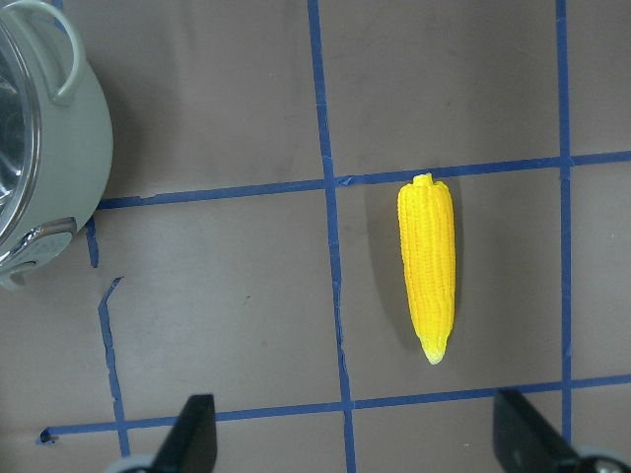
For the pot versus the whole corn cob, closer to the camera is the pot.
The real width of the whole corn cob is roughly 49 mm.
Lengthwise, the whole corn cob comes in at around 187 mm.
